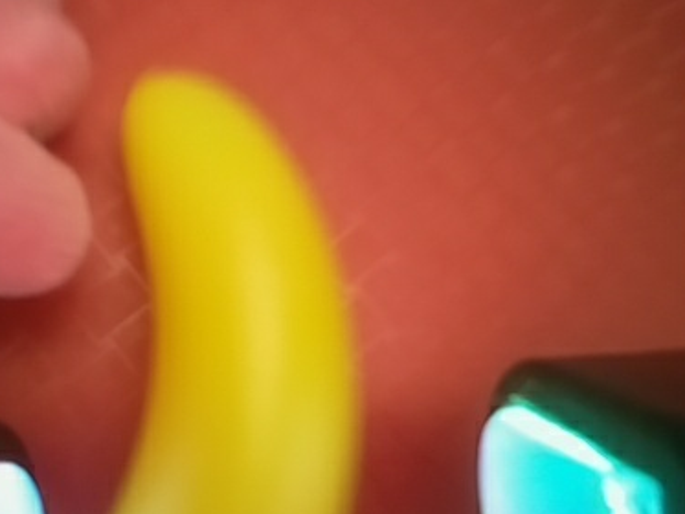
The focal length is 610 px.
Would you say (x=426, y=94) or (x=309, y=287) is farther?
(x=426, y=94)

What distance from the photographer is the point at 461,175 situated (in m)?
0.10

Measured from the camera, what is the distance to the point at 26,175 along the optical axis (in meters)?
0.06

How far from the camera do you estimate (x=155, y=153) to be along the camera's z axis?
0.251 ft

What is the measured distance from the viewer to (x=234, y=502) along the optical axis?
0.06m

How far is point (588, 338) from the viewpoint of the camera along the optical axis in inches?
4.14

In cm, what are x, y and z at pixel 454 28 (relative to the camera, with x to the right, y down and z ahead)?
(2.1, -4.2, 11.2)

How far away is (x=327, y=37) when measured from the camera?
104mm

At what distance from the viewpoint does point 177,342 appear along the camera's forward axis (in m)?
0.07

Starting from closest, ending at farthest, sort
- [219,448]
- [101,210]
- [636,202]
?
[219,448]
[101,210]
[636,202]

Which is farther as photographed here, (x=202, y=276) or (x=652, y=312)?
(x=652, y=312)

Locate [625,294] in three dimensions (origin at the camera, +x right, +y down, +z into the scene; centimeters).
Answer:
(4.9, 0.7, 10.9)

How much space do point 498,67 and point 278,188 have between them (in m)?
0.06

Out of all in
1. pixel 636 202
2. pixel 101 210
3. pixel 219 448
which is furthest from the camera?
pixel 636 202

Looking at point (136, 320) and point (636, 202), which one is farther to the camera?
point (636, 202)

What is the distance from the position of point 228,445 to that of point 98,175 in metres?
0.05

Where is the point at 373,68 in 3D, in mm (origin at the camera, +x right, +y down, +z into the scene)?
(6, -33, 105)

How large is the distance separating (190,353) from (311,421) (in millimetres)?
16

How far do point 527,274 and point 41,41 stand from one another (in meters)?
0.08

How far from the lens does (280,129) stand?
0.10m

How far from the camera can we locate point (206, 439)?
64 millimetres
